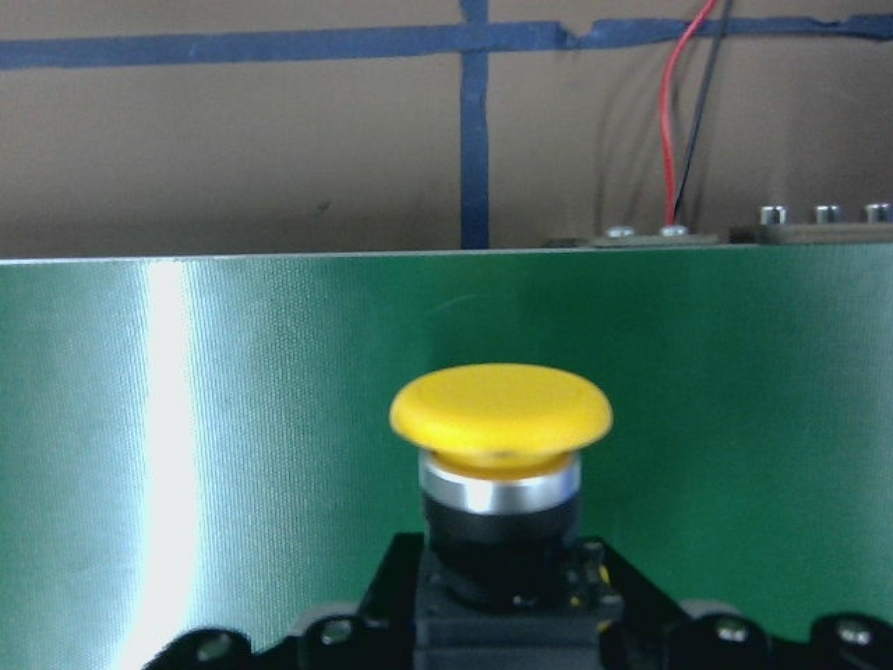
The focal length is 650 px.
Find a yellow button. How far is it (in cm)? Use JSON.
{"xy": [491, 418], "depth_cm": 12.7}
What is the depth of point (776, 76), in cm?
23.0
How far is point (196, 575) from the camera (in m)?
0.186
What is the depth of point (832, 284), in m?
0.171
